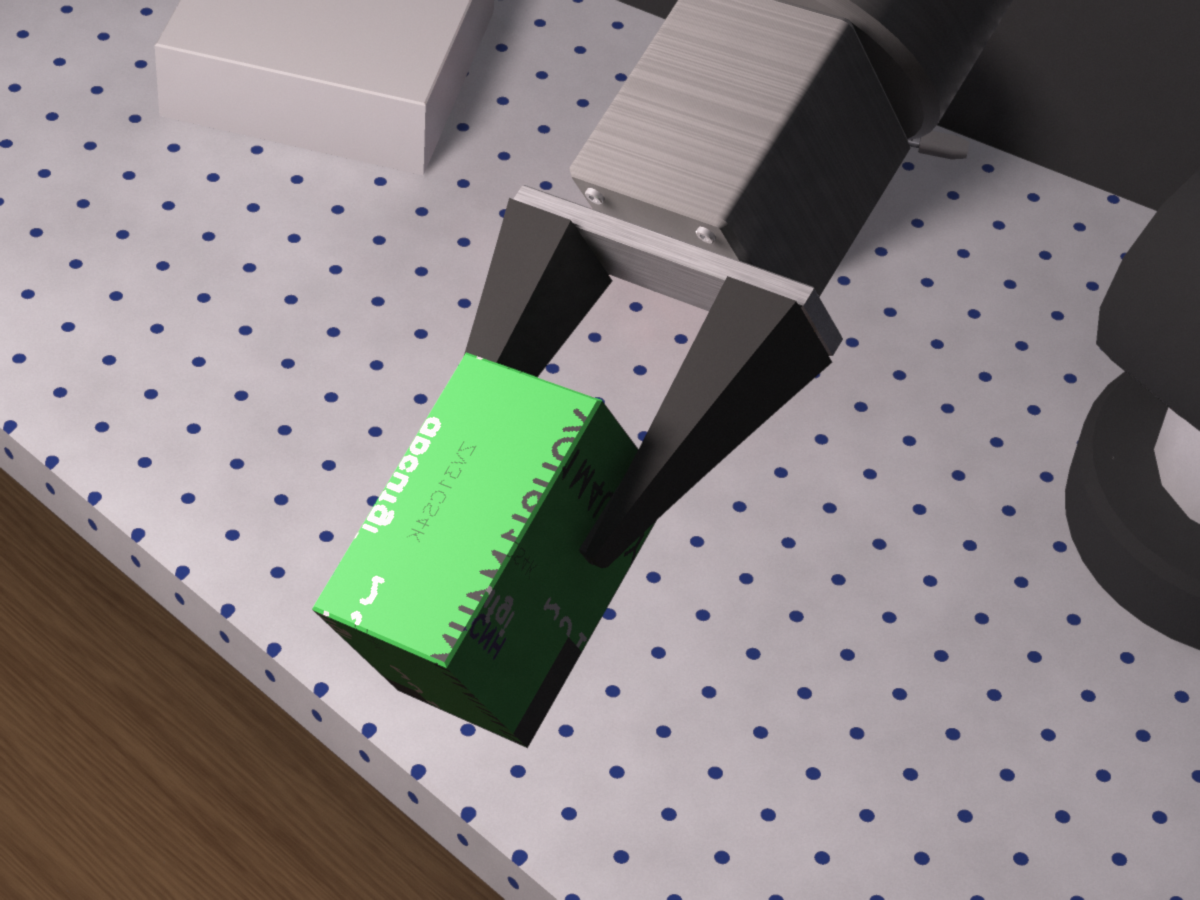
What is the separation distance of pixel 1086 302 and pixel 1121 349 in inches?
5.80

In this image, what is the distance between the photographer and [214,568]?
975 mm

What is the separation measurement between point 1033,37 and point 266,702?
843 mm

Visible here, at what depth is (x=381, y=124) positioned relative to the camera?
1.10 meters

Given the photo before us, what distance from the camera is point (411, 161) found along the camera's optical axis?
3.641 ft

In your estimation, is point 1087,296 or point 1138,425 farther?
point 1087,296

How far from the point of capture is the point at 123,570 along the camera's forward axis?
100.6cm

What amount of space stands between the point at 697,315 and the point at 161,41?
244 millimetres

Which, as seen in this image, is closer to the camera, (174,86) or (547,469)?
(547,469)

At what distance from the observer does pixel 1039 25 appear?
3.597 feet

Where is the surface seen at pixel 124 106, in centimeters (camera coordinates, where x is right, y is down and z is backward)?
(-19.8, -14.3, -113.0)

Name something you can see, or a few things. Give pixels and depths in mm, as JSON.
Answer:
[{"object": "box", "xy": [487, 550], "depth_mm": 621}]

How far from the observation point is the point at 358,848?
5.585 ft

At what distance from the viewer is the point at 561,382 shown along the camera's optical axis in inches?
41.18

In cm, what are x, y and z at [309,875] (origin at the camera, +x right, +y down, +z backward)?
(-18.0, 26.4, -168.7)

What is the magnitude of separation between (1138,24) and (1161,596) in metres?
0.24

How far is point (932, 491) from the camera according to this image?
1023 mm
